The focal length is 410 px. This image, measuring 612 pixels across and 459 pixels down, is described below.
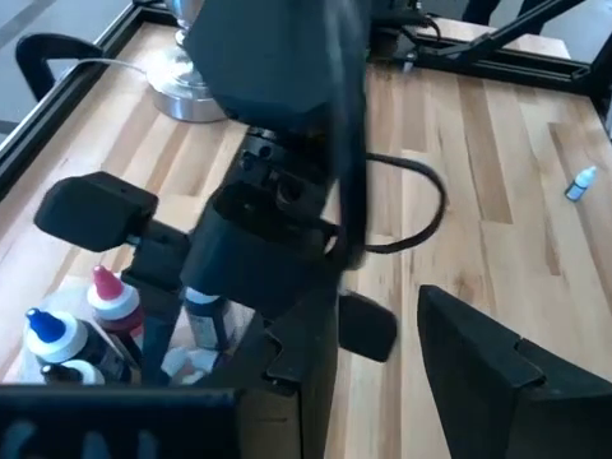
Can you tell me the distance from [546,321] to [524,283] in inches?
1.79

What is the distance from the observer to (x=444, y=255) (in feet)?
1.438

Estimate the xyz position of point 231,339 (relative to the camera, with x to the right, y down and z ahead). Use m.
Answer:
(-0.061, 0.092, 0.353)

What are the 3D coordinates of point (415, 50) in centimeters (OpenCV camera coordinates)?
(17.8, -29.2, 65.8)

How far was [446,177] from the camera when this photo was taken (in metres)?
0.513

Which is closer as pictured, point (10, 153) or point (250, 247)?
point (250, 247)

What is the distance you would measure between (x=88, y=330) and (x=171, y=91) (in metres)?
0.342

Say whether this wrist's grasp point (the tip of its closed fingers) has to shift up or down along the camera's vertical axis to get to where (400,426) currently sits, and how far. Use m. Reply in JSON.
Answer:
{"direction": "down", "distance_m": 0.141}

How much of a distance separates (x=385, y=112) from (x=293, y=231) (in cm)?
46.0

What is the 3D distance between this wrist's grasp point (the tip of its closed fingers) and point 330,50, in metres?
0.090

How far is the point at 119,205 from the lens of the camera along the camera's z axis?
208 millimetres

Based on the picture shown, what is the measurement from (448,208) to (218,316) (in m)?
0.304

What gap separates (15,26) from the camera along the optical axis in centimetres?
219.4

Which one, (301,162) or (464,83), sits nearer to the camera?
(301,162)

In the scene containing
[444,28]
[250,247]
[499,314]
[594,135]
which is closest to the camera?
[250,247]

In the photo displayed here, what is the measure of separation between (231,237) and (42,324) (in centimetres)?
15.4

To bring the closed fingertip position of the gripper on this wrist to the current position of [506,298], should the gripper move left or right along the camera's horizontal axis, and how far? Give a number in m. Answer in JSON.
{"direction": "right", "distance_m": 0.187}

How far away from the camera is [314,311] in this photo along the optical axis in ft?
0.282

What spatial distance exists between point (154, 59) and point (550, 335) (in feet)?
1.894

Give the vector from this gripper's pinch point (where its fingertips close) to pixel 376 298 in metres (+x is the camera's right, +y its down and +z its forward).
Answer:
(0.049, 0.048, 0.293)

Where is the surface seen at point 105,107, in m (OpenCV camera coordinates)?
(-0.251, -0.154, 0.548)

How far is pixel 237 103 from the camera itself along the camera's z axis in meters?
0.152

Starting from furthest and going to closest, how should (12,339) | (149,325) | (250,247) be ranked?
(12,339), (149,325), (250,247)

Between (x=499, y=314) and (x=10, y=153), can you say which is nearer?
(x=499, y=314)

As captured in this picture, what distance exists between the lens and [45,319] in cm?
24.8

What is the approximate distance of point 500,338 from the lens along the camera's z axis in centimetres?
7.1

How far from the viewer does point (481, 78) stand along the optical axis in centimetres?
66.9
